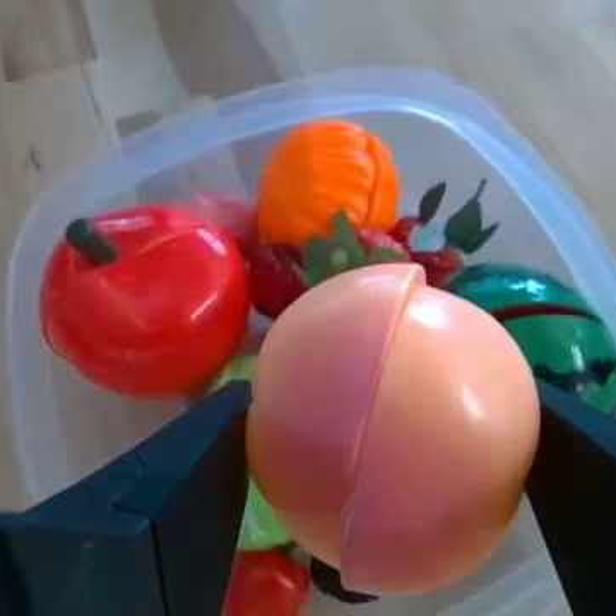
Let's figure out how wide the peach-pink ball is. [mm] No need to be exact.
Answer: 51 mm
